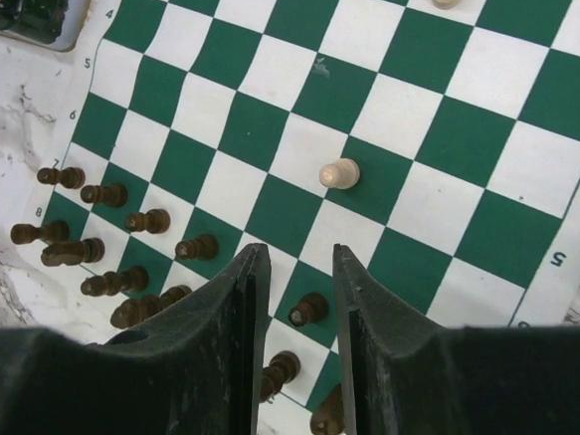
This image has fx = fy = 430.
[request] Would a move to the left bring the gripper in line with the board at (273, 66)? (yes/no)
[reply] Yes.
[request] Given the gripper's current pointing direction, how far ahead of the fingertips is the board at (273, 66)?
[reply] I'd say 139 millimeters.
